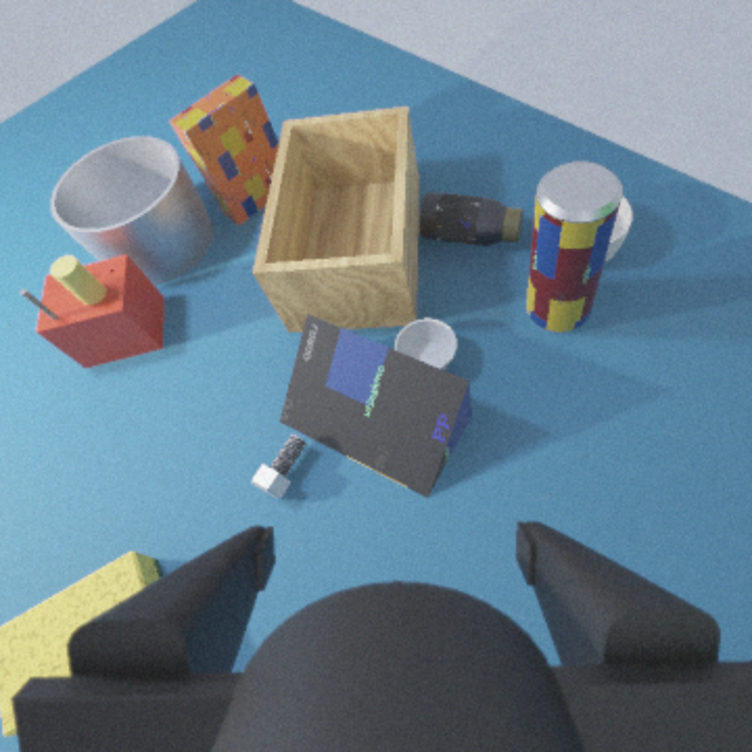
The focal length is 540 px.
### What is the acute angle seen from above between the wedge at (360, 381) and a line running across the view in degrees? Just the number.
31

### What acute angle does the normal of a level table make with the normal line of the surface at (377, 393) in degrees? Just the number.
38

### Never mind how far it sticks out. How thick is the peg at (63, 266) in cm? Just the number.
2

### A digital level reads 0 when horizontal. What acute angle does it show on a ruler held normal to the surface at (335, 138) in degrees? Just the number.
0

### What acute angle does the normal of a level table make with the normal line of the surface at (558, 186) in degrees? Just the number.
1

